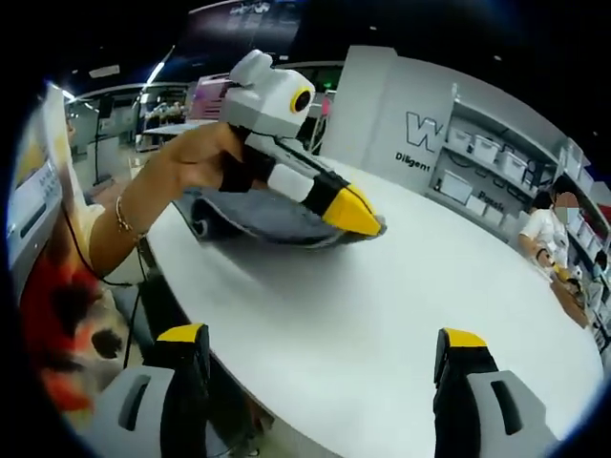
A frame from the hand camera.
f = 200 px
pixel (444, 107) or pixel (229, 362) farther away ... pixel (444, 107)
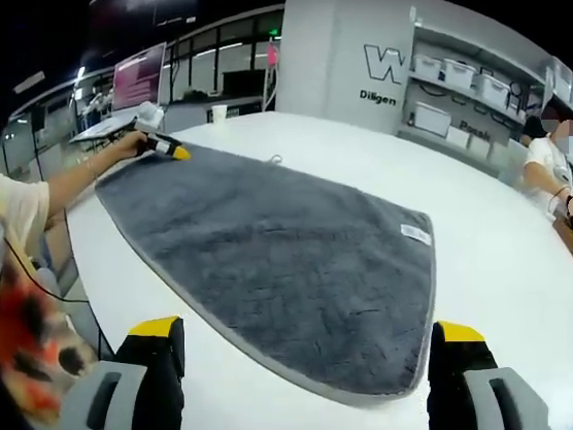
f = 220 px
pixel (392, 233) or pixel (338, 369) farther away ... pixel (392, 233)
